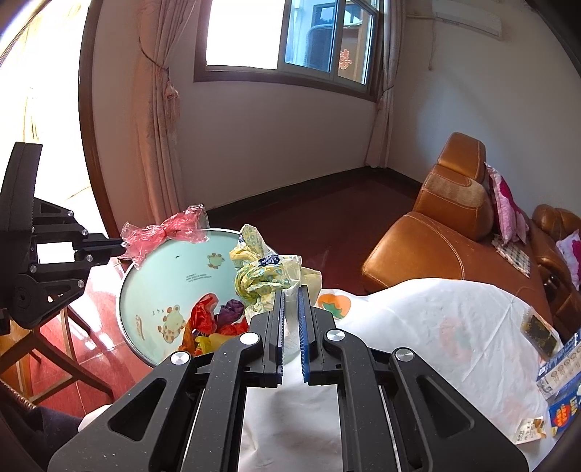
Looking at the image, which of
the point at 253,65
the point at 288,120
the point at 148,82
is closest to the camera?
the point at 148,82

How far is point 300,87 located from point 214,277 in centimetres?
140.9

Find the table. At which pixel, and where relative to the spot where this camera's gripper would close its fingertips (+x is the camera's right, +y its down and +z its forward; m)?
[436,327], offset (0.169, 0.065, 0.071)

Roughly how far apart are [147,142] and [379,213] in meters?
1.714

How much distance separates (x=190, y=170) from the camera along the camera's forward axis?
3.550 feet

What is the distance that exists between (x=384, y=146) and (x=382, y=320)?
2.452m

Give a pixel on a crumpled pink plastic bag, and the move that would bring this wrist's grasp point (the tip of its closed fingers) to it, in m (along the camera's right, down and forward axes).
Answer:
[165, 234], offset (-0.138, -0.041, 0.098)

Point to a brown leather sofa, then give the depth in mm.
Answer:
(450, 232), 816 mm

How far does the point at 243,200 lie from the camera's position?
4.732ft

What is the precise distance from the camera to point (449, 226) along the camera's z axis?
0.875m

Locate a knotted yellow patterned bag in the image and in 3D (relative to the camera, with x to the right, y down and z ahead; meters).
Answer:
[265,276], at (-0.013, 0.023, 0.133)

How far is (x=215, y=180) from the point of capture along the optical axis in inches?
48.44

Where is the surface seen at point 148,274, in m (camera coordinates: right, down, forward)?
(-0.198, 0.051, 0.272)

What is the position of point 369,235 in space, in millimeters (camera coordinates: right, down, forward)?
(576, -23, 1506)

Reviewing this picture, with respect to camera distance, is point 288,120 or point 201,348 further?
point 288,120

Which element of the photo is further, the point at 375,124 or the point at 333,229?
the point at 375,124

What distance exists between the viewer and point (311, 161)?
5.673ft

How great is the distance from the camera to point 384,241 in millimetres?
787

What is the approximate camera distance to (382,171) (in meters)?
2.356

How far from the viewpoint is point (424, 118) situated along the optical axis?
183.2cm

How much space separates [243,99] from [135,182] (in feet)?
2.362

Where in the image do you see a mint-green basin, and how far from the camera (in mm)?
(156, 291), 295 mm
